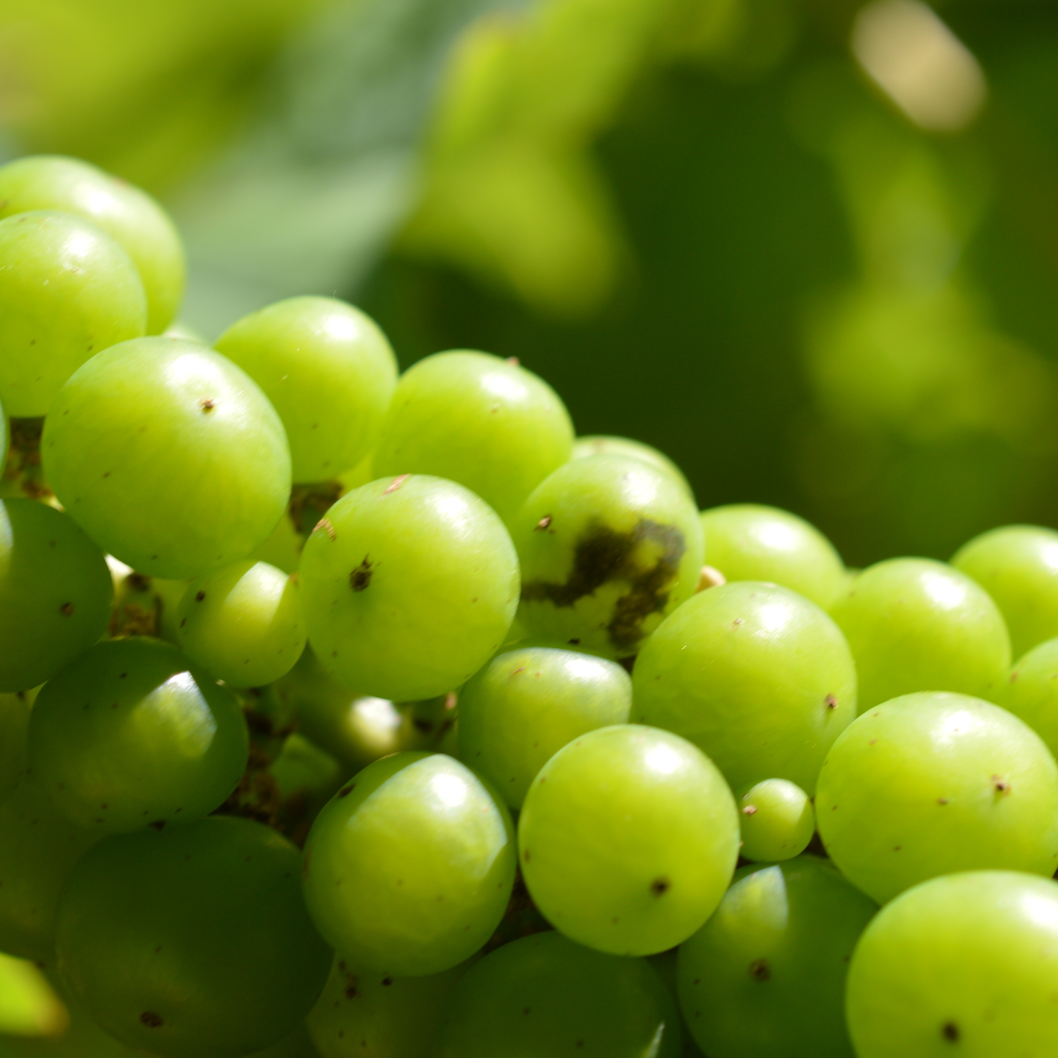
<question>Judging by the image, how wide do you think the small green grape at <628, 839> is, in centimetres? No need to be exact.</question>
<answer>1 cm</answer>
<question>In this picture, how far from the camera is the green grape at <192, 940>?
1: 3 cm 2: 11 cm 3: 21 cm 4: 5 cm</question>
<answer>2</answer>
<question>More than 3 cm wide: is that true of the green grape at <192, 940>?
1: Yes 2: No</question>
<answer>2</answer>
